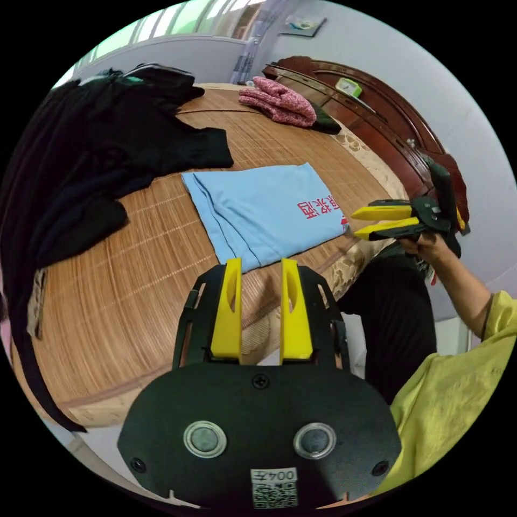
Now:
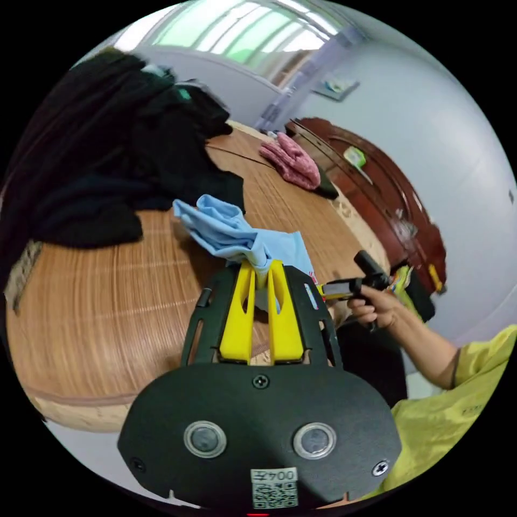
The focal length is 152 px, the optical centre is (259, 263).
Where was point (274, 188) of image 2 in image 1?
[264, 132]
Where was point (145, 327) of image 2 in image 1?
[146, 305]
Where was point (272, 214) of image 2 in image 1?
[266, 156]
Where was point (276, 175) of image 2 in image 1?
[264, 119]
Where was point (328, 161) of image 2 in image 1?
[322, 96]
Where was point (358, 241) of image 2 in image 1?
[372, 175]
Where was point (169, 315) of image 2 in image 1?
[167, 287]
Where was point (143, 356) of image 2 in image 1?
[149, 335]
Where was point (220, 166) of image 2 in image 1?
[197, 126]
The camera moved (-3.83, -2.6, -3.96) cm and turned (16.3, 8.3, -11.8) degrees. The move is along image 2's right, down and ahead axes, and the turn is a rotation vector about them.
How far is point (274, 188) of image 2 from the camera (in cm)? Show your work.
In image 1: (264, 132)
Lens distortion: too large to triangulate
Depth by eye ≈ 69.0 cm
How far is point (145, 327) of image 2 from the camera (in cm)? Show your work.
In image 1: (146, 305)
Lens distortion: too large to triangulate
Depth by eye ≈ 18.4 cm
